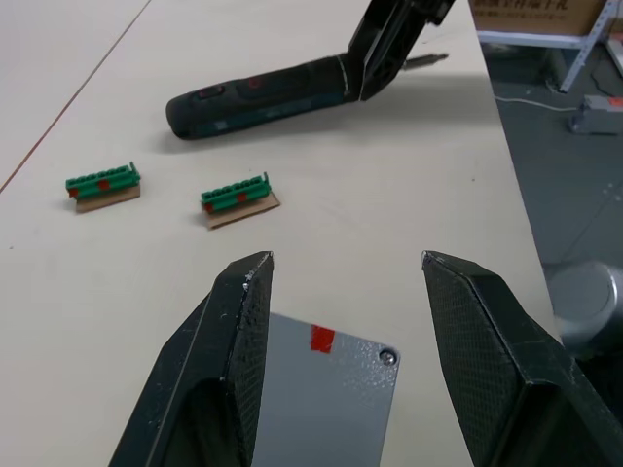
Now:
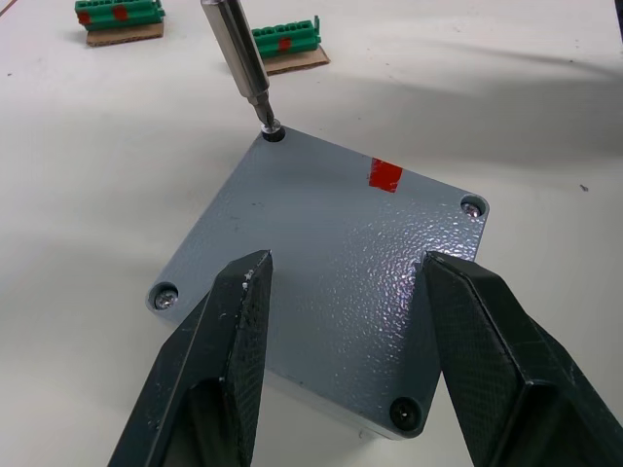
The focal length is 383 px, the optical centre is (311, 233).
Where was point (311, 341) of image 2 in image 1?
out of view
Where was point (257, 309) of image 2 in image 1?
on the gripper
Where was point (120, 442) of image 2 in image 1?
on the gripper
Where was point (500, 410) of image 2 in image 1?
on the gripper
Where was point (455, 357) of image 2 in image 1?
on the gripper
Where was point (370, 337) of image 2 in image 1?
out of view
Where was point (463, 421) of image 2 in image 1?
on the gripper
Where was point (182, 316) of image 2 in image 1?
on the gripper
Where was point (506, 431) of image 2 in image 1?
on the gripper
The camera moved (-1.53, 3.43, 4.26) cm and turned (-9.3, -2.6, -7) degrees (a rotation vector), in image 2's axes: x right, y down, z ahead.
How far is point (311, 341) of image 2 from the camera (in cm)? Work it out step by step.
Match in image 1: out of view, so can't triangulate
Depth ~ 9.1 cm
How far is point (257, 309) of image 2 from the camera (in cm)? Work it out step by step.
Match in image 1: it moves with the camera, so can't triangulate
Depth ~ 8.0 cm
